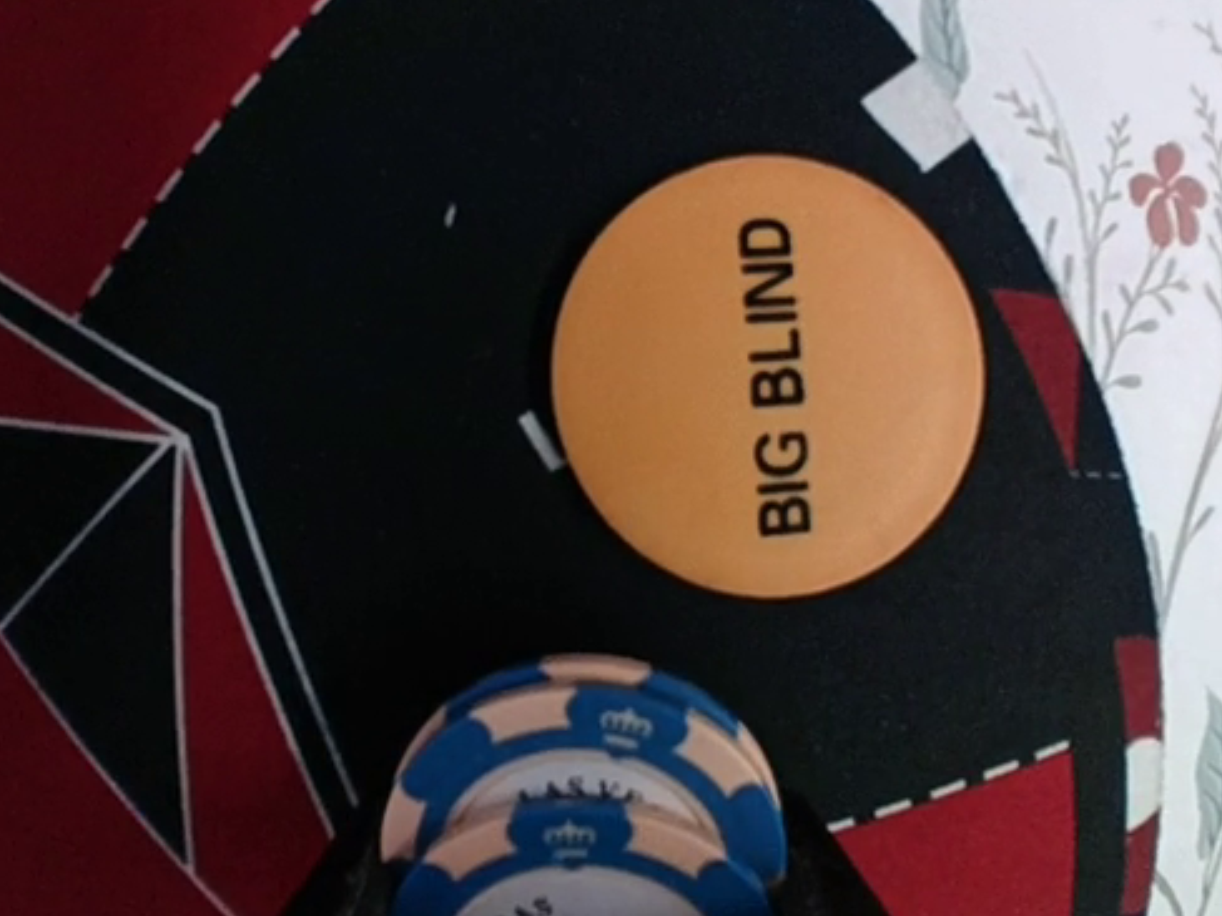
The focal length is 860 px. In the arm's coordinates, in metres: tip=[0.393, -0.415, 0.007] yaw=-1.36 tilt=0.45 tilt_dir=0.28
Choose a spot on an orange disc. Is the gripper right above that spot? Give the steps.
Orange disc: at (766, 377)
Spot straight below the gripper: (581, 830)
Offset right in the picture ≈ 0.020 m
Offset up in the picture ≈ 0.054 m
Picture right, in the arm's axes = (cos(yaw), sin(yaw)) = (cos(-1.36), sin(-1.36)) = (0.209, -0.978)
Picture up, in the arm's axes = (-sin(yaw), cos(yaw)) = (0.978, 0.209)
Move = offset right × picture right + offset up × picture up = 0.020 × (0.209, -0.978) + 0.054 × (0.978, 0.209) = (0.057, -0.008) m
Target = tip + move = (0.393, -0.415) + (0.057, -0.008) = (0.450, -0.423) m
Distance to move = √(0.057² + (-0.008)²) = 0.058 m
Lined up (within 0.02 m)? 0.058 ≥ 0.02, so no
